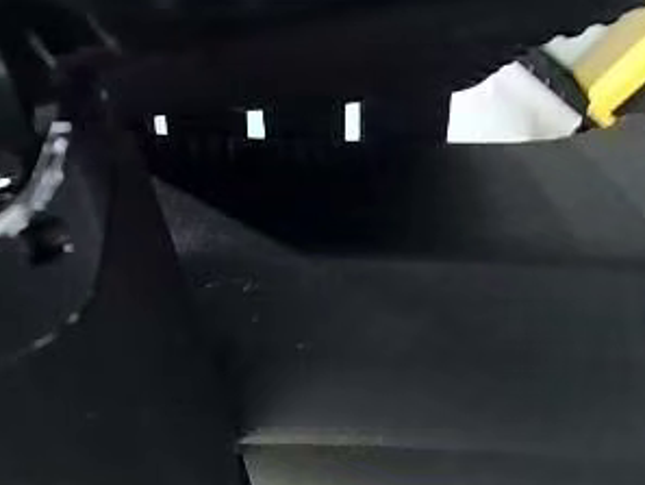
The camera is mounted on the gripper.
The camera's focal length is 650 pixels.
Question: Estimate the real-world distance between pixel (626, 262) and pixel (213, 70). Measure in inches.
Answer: 2.0

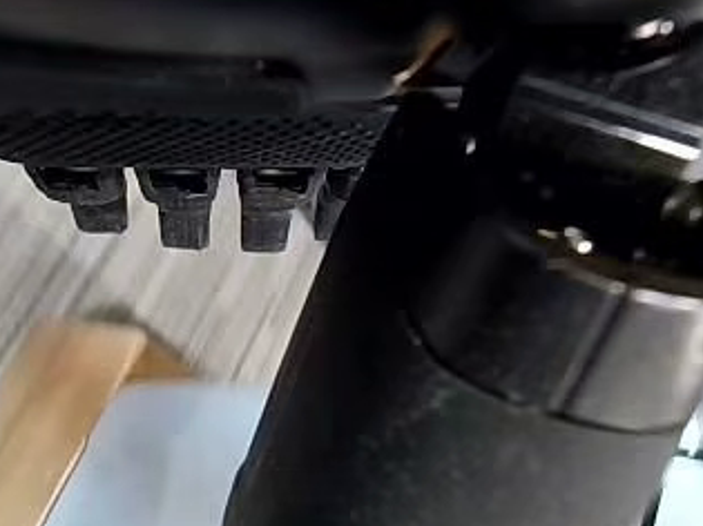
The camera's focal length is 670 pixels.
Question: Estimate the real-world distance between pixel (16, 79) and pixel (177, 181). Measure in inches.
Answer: 4.2

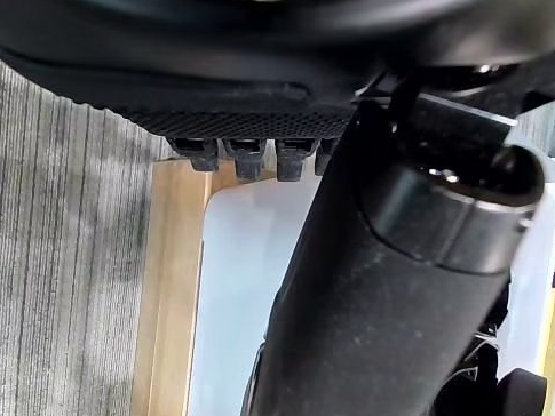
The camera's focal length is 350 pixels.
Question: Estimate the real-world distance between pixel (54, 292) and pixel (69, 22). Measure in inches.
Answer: 22.4

